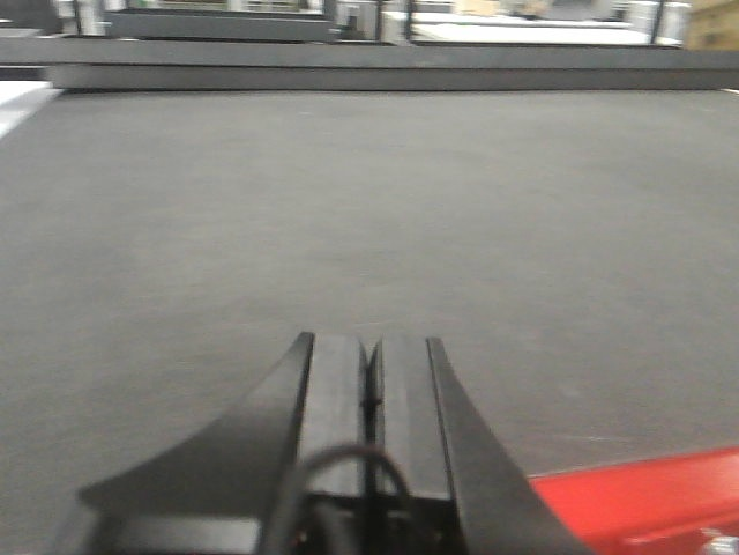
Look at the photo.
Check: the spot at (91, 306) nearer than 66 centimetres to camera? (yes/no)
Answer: Yes.
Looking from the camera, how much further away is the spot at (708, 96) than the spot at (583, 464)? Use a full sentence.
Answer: The extra depth of the spot at (708, 96) over the spot at (583, 464) is 89.2 centimetres.
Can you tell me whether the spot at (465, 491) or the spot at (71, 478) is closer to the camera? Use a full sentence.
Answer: When the spot at (465, 491) and the spot at (71, 478) are compared by distance to the camera, the closer is the spot at (465, 491).
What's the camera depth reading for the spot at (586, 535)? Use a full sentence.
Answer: Relative to the camera, the spot at (586, 535) sits at a depth of 21.3 centimetres.
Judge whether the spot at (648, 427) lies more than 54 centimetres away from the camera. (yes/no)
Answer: No.
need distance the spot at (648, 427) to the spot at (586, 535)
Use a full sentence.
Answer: The straight-line distance between the spot at (648, 427) and the spot at (586, 535) is 10.9 centimetres.
